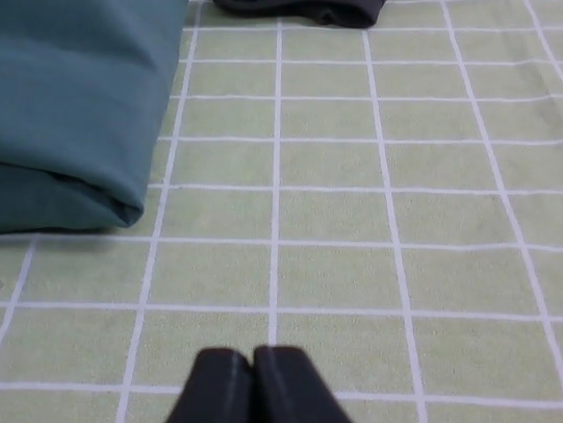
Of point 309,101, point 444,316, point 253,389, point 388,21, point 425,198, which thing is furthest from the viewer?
point 388,21

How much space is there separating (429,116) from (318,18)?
115mm

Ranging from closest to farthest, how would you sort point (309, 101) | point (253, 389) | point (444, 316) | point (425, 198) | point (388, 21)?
point (253, 389)
point (444, 316)
point (425, 198)
point (309, 101)
point (388, 21)

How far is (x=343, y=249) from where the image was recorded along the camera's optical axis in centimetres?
37.3

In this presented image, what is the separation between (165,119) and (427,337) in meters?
0.180

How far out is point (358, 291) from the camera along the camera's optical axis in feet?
1.157

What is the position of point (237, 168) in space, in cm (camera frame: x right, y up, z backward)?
(-1.9, 1.9, -41.8)

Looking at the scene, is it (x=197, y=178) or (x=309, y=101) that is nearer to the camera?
(x=197, y=178)

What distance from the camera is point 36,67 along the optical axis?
1.396 ft

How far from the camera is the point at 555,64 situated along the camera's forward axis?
49.9 cm

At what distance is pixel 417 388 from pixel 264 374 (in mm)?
217

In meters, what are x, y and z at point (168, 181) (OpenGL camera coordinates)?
(-0.049, 0.013, -0.408)

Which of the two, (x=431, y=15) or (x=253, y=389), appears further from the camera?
(x=431, y=15)

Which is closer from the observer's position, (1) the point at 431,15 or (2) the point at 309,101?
(2) the point at 309,101

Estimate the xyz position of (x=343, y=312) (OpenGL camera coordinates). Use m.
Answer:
(0.022, -0.036, -0.342)

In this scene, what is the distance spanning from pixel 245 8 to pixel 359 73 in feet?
0.275

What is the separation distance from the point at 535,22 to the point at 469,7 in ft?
0.126

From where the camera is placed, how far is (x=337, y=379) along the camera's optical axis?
31.6 centimetres

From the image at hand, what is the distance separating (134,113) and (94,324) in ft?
0.382

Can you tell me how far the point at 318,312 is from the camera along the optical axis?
342 mm

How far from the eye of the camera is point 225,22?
53.9 cm

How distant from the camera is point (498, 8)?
0.555 m

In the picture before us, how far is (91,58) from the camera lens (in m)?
0.441
